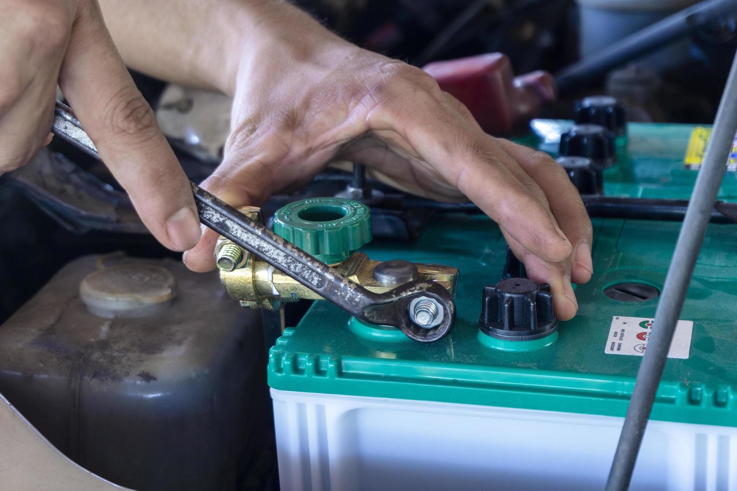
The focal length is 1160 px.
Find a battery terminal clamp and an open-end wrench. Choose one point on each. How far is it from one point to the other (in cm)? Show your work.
Battery terminal clamp: pixel (335, 250), depth ≈ 34.2 cm
Open-end wrench: pixel (296, 257), depth ≈ 31.2 cm
Difference across the image ≈ 1.0 cm
Depth difference = 34.2 − 31.2 = 3.0 cm
Total distance = √(difference across the image² + depth difference²) = √(1.0² + 3.0²) = 3.2 cm
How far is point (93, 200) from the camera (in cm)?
45.8
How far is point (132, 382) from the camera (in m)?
0.366
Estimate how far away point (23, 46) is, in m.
0.279
